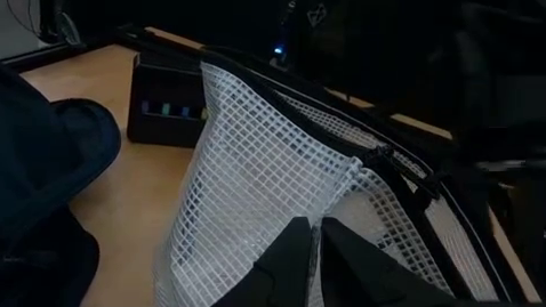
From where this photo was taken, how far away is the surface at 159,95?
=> 44.0 centimetres
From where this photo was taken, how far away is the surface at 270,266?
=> 7.1 centimetres
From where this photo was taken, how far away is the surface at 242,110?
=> 13.6 centimetres
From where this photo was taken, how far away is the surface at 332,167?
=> 11.7 centimetres
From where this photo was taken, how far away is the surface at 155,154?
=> 45.9 centimetres
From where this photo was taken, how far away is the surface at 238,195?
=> 13.3 centimetres
